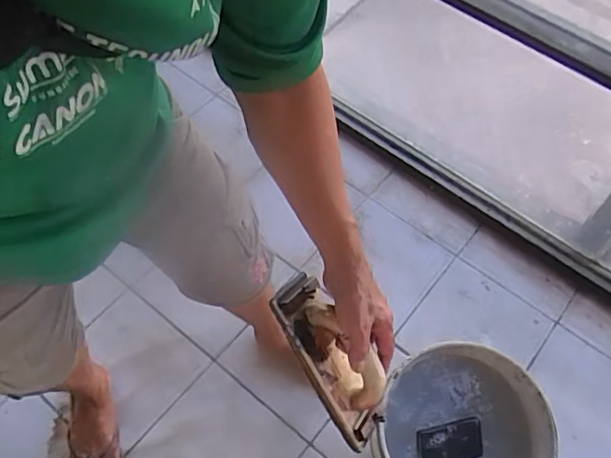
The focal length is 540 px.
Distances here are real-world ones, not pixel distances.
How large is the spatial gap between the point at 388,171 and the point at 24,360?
3.722 feet

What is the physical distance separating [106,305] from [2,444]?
0.368m

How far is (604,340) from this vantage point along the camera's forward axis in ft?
4.426

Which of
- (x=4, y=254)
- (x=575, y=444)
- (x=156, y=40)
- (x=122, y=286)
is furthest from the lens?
(x=122, y=286)

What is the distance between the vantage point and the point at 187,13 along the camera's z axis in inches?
11.24

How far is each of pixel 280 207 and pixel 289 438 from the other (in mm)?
592

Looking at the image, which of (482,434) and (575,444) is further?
(575,444)

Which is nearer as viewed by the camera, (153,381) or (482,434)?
(482,434)

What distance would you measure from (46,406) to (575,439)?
1247 millimetres

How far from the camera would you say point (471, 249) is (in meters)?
1.476

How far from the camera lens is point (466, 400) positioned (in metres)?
0.998

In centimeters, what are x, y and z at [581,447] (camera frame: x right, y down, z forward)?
(64.9, 51.4, 120.0)

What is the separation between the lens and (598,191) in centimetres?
231.5

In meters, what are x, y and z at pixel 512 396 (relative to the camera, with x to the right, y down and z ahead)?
(0.402, 0.325, 1.003)

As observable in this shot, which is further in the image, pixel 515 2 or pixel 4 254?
pixel 515 2

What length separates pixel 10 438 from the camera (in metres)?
1.275

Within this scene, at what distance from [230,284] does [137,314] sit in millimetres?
629

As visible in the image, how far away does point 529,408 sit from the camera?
975mm

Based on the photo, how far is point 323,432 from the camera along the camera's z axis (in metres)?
1.219

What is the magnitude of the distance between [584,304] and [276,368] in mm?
850

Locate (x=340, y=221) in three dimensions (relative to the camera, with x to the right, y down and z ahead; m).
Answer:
(0.040, -0.008, 0.595)

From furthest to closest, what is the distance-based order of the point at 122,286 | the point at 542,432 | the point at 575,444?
the point at 122,286, the point at 575,444, the point at 542,432

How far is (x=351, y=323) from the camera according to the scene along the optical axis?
0.624m
